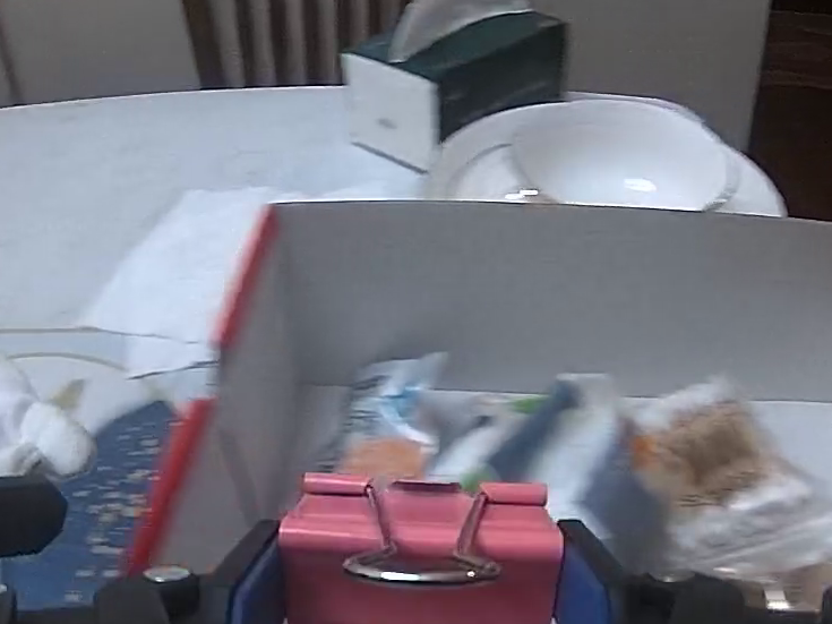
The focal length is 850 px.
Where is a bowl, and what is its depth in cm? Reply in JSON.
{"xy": [589, 152], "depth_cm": 44.2}
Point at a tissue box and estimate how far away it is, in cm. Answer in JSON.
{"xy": [507, 60], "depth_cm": 55.3}
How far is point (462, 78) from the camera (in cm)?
52.9
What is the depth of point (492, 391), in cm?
41.0
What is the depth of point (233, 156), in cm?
59.7
